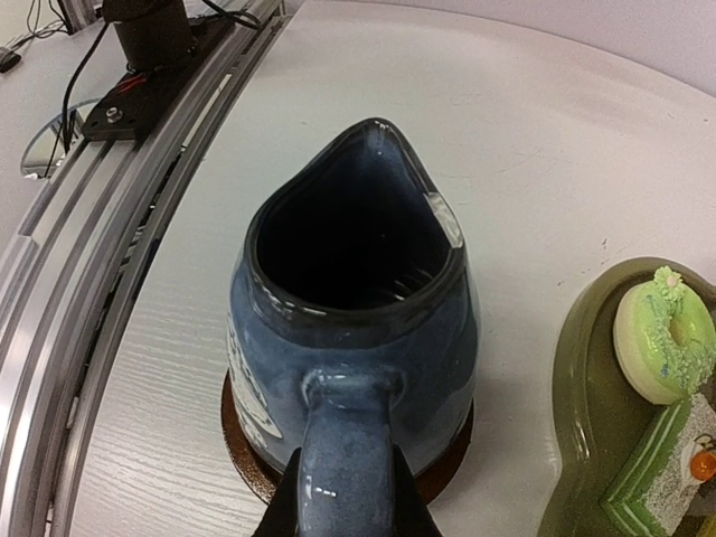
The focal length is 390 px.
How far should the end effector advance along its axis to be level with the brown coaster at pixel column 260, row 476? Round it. 0.03 meters ahead.
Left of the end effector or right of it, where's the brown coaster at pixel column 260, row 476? I'd say left.
